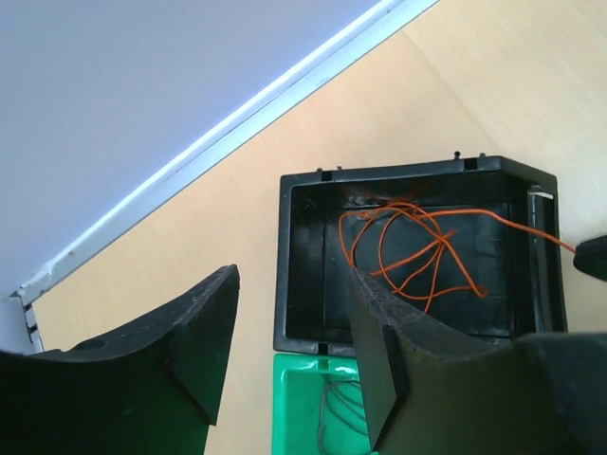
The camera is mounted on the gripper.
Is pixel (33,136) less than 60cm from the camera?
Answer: yes
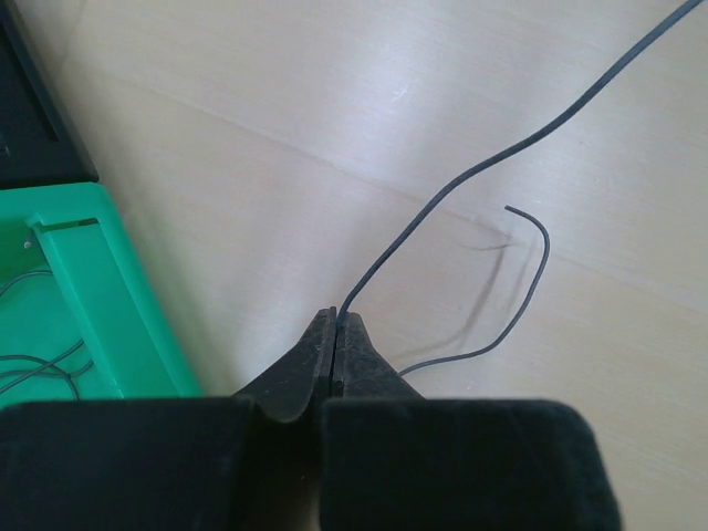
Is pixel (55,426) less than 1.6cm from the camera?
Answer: no
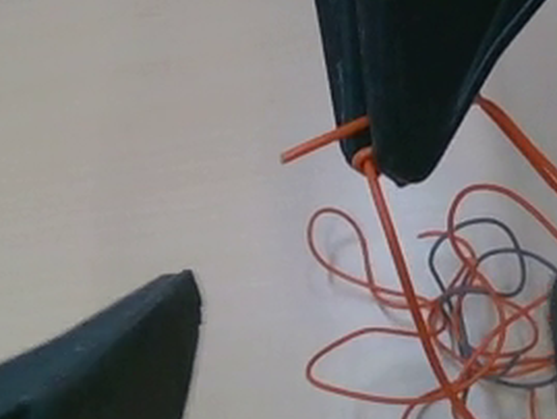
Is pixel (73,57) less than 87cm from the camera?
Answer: yes
